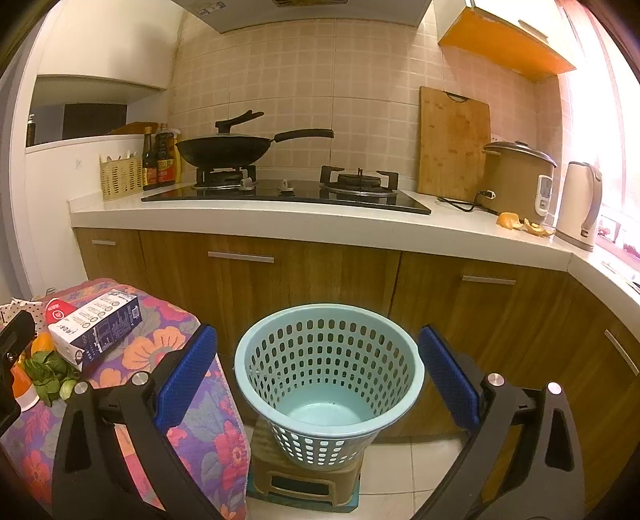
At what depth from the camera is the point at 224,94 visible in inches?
33.86

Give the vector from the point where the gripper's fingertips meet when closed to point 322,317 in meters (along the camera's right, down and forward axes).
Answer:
(0.004, 0.073, 0.333)

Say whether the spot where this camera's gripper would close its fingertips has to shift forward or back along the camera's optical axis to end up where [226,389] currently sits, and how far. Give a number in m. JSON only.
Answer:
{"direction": "forward", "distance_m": 0.105}

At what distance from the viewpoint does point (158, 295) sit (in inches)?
22.29

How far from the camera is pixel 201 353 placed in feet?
0.30

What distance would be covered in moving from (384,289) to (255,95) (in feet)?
3.08

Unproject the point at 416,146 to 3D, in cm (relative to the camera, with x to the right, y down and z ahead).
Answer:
(38.9, -45.5, 85.8)

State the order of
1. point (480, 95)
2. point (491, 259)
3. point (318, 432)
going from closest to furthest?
point (318, 432) < point (491, 259) < point (480, 95)

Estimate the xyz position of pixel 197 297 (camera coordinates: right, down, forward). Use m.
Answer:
(-0.295, 0.090, 0.541)

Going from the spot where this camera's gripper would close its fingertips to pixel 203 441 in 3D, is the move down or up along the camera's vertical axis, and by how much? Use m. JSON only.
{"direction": "down", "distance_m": 0.123}

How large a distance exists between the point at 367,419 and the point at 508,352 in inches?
16.76

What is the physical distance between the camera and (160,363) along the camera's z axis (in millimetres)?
74

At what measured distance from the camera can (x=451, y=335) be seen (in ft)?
1.61

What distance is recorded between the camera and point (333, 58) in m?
0.76

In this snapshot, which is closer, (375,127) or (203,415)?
(203,415)

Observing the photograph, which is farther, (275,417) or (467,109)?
(467,109)

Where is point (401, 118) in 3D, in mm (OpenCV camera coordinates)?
(327, -562, 823)

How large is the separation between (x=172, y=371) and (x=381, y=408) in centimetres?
44.3

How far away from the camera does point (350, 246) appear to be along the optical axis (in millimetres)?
440

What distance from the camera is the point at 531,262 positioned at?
382 millimetres

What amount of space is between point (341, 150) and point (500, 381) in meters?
0.97

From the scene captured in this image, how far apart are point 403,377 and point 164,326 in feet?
1.18

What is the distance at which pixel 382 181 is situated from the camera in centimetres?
69.6

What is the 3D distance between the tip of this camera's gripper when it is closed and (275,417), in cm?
17.9

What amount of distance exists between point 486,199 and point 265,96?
0.93 metres

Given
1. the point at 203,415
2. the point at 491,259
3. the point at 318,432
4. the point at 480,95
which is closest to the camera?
the point at 203,415

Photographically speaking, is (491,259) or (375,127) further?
(375,127)
